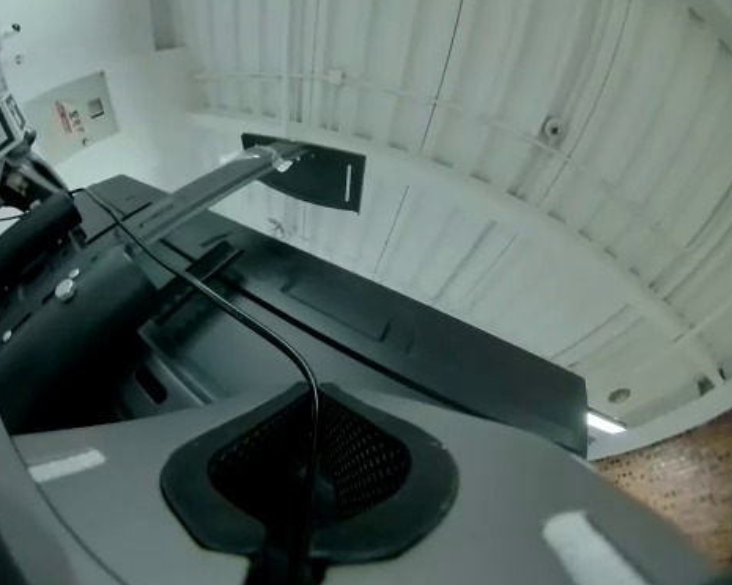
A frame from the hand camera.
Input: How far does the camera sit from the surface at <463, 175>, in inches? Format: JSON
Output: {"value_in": 49.4}
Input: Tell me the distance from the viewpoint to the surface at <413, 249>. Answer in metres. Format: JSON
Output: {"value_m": 1.779}
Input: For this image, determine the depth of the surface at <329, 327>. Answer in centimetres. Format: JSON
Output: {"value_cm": 24.6}
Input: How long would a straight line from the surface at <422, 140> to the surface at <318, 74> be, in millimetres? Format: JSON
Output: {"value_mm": 735}
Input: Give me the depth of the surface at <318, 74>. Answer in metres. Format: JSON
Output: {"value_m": 1.055}
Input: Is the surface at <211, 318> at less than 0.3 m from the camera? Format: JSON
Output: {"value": true}
